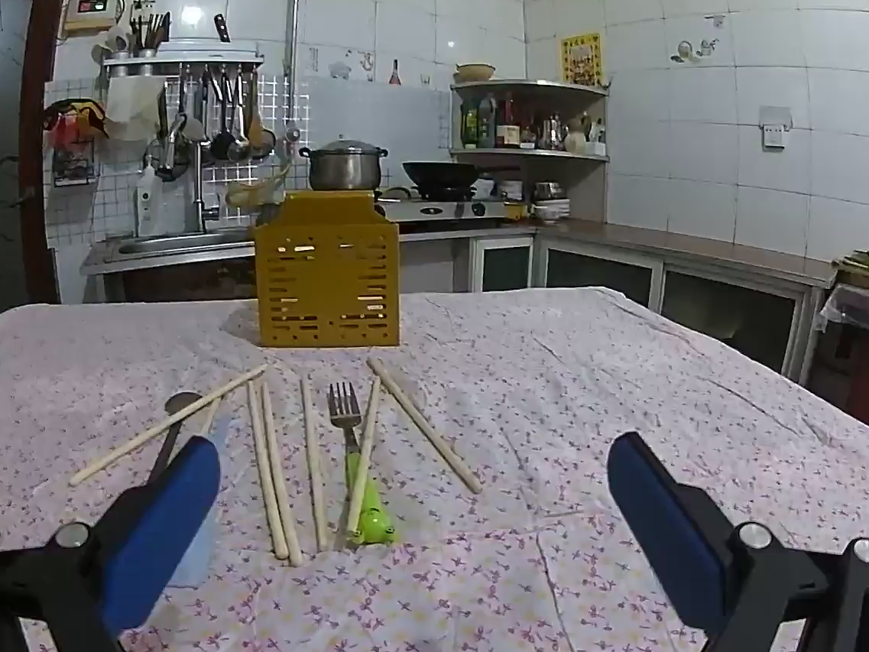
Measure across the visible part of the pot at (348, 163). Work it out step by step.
Actual span ≈ 23.2 cm
Edges: (309, 165), (380, 165)
Apparent span = 380 − 309 = 71 px
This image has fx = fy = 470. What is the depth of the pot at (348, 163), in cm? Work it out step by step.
Depth = focal length × actual span ÷ apparent span = 470 × 23.2 ÷ 71 = 153.6 cm
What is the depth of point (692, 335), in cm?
43.6
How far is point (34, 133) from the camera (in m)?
1.164
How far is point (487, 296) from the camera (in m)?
0.626
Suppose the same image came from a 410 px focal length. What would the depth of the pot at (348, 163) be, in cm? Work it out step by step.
Depth = focal length × actual span ÷ apparent span = 410 × 23.2 ÷ 71 = 134.0 cm
